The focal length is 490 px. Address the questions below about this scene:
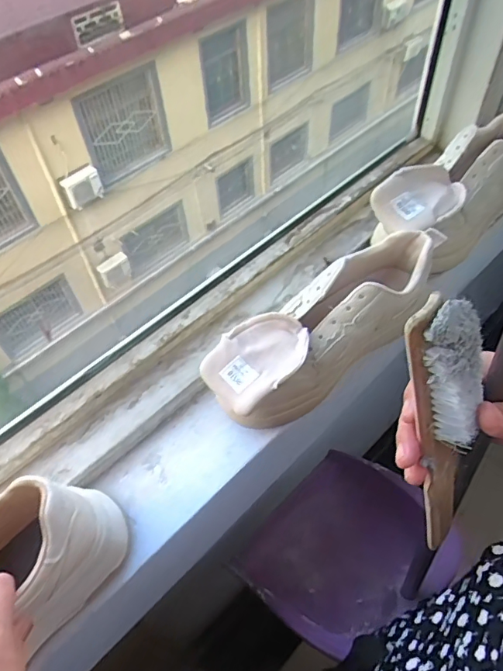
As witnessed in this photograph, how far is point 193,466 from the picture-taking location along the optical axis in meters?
0.456

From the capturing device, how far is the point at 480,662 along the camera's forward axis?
10.92 inches

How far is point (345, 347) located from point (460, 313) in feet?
0.636

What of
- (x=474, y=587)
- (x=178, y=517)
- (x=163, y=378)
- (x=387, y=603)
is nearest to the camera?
(x=474, y=587)

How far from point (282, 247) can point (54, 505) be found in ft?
1.196

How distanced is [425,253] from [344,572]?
1.559ft

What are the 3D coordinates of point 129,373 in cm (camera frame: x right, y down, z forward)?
(-11.9, 3.7, 47.7)

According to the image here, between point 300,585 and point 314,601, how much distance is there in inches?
1.13

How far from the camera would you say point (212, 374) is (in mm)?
441

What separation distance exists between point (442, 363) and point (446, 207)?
32.0 cm

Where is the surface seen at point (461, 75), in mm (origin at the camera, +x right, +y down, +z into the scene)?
(310, -383, 745)

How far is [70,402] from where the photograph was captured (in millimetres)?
455

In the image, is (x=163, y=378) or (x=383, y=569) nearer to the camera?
(x=163, y=378)

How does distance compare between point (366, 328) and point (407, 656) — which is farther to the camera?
point (366, 328)

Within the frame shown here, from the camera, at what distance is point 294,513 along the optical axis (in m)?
0.776

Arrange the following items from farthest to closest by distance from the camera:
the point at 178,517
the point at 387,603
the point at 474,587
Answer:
1. the point at 387,603
2. the point at 178,517
3. the point at 474,587

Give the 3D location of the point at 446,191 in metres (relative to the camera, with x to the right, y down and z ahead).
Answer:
(0.210, -0.154, 0.537)

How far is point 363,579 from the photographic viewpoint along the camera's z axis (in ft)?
2.257

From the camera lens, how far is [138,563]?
405mm

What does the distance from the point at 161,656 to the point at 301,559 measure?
414 mm

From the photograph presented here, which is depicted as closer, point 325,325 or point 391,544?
point 325,325

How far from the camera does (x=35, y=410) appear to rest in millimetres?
447

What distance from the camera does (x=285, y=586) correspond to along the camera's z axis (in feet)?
2.309
